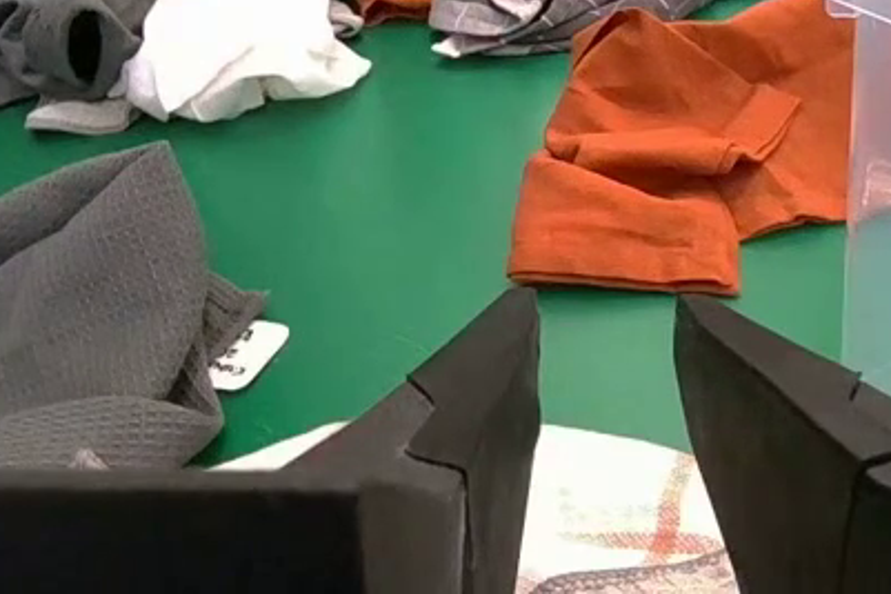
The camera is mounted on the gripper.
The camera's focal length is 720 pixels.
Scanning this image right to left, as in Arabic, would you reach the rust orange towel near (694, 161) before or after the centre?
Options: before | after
before

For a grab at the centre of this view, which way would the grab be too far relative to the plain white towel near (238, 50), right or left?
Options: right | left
right

